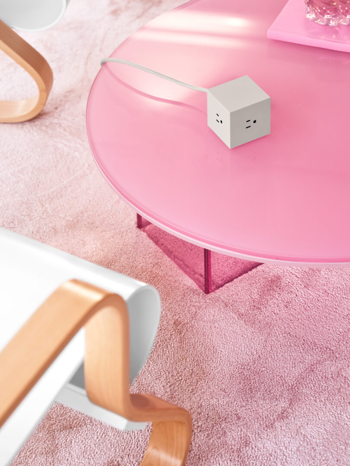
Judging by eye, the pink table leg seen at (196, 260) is 6 ft from the camera.
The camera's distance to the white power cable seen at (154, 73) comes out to 6 ft.
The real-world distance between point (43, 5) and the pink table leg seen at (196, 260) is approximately 3 ft.
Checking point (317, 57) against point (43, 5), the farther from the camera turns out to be point (43, 5).
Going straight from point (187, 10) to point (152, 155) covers 2 ft.
